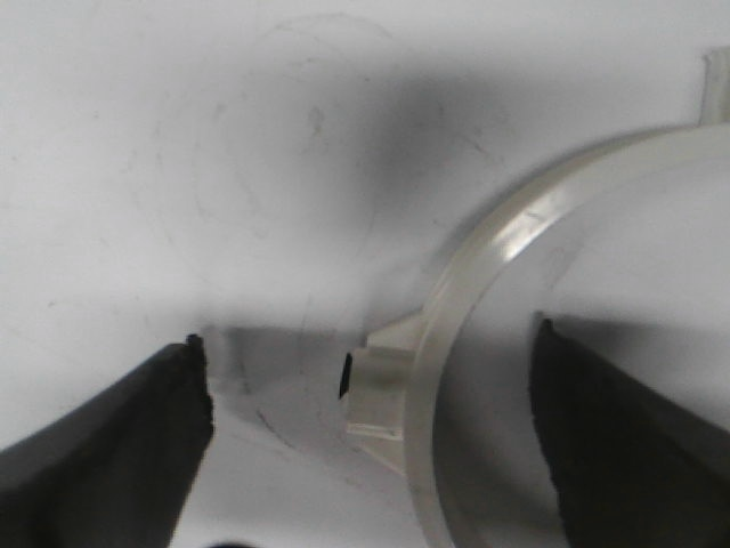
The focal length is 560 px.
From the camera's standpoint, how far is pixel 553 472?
4.19 inches

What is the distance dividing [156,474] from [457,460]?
0.231ft

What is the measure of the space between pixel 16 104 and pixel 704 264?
0.518ft

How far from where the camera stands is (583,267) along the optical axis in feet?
0.406

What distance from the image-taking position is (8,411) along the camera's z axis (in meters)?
0.140

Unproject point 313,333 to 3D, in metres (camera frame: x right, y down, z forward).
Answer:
(-0.012, 0.020, 0.131)

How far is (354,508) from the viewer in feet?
0.446

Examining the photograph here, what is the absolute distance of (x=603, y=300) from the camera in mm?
124

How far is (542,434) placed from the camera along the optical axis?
11.1 cm

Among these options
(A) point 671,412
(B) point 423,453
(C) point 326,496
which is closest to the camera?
(A) point 671,412

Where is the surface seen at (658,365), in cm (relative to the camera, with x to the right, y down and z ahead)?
(6.5, 2.6, 12.5)

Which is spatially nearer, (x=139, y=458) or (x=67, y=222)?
(x=139, y=458)

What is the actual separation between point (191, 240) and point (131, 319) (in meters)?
0.024

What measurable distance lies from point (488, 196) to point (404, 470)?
0.204 feet

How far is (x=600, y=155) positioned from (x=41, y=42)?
124mm

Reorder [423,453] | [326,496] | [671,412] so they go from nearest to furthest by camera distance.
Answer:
1. [671,412]
2. [423,453]
3. [326,496]

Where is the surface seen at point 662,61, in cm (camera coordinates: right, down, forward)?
(6.1, -3.9, 11.7)

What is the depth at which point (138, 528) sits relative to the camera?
3.34 inches

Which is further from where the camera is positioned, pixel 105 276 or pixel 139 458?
pixel 105 276

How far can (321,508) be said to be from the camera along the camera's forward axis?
137 mm

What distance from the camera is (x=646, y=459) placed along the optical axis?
80 mm

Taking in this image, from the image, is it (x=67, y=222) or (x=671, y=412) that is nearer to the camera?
(x=671, y=412)

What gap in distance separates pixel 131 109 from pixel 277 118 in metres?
0.034
